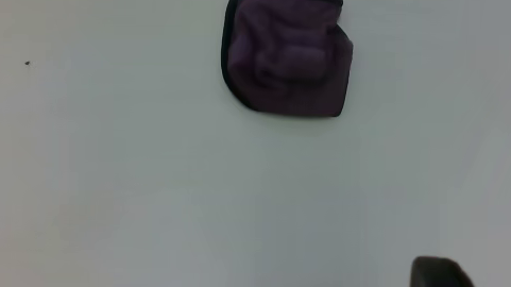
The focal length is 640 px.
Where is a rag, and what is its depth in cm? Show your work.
Location: (287, 62)
Edges: (224, 26), (352, 43)
Size in the image = √((352 - 224)² + (43 - 26)²) = 129 px
Actual size ≈ 11.7 cm
Distance = focal length × actual size / size in the image = 640 × 11.7 / 129 = 58.0 cm
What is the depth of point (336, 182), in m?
0.526
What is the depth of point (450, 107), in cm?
56.8
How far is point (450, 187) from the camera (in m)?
0.527
